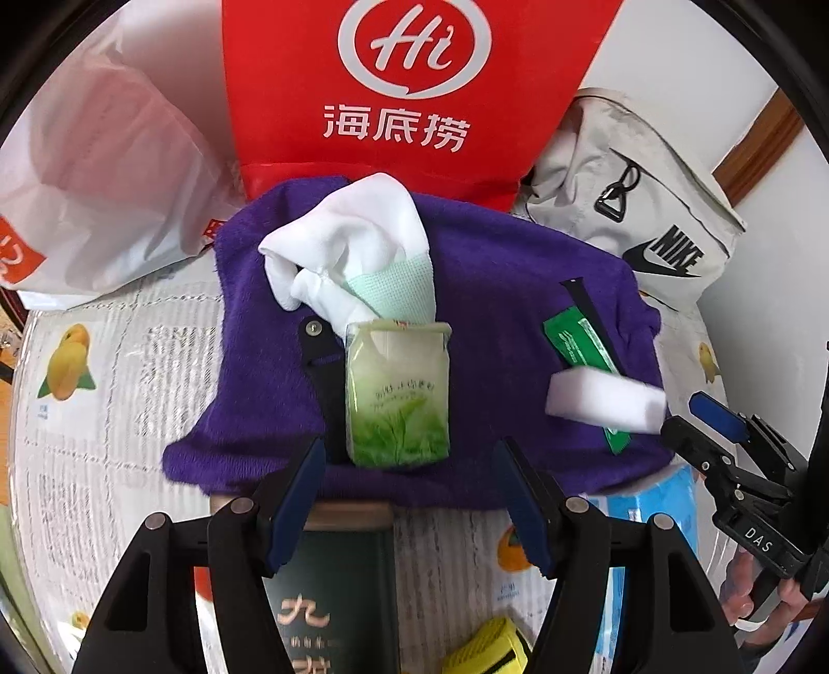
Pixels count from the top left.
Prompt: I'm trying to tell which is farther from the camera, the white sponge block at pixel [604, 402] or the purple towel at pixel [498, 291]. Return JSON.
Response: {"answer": "purple towel"}

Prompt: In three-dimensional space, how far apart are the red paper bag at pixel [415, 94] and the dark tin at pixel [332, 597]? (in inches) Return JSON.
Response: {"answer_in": 10}

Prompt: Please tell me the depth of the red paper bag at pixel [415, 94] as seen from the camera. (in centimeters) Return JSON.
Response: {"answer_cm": 14}

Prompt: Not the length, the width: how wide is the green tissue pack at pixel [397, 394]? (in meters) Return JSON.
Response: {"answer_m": 0.05}

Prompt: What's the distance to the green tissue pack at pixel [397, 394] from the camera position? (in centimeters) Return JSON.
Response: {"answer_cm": 16}

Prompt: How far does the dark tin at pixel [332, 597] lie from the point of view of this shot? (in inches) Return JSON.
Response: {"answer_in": 4}

